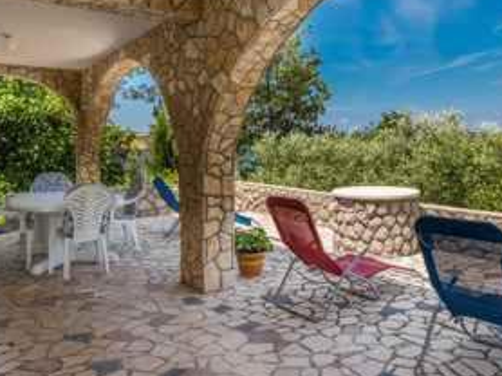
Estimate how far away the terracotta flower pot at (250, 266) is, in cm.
465.2
